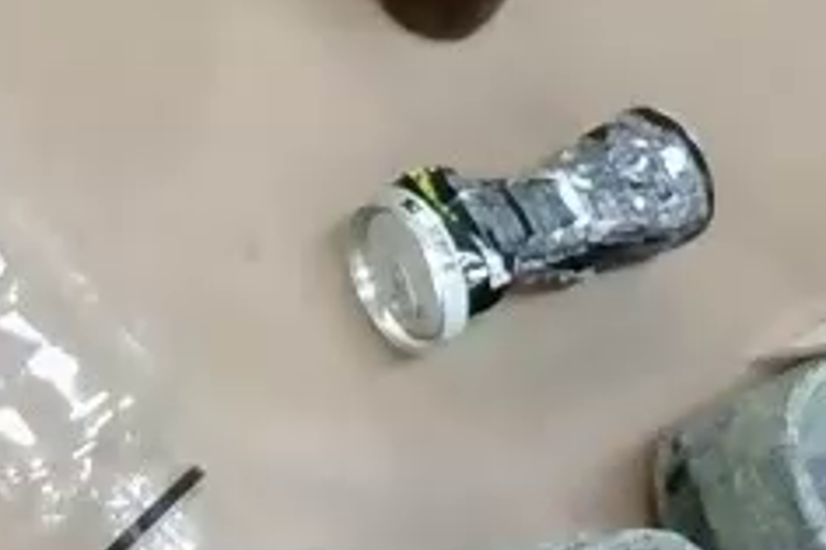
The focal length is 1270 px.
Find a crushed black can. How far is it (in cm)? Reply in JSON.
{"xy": [442, 246], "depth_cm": 40.1}
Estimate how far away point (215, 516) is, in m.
0.41
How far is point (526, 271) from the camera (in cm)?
42.5
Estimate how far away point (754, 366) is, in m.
0.49
